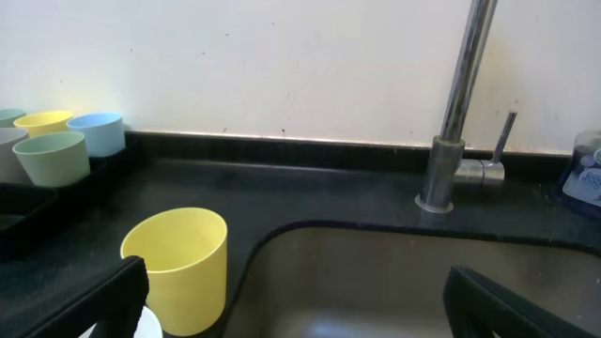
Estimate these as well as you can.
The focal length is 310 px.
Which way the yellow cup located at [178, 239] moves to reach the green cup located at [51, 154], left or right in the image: left.
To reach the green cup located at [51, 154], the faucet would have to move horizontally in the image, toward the left.
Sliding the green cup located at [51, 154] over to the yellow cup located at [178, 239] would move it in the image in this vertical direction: down.
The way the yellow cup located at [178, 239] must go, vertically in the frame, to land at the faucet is up.
